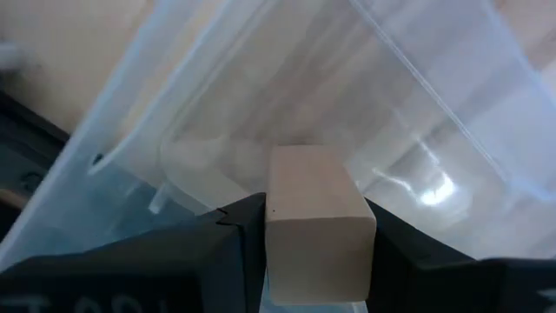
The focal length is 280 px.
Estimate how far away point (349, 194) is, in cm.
8.7
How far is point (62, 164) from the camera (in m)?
0.125
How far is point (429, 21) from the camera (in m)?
0.122
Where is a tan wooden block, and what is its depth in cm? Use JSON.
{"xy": [314, 196], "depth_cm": 8.7}
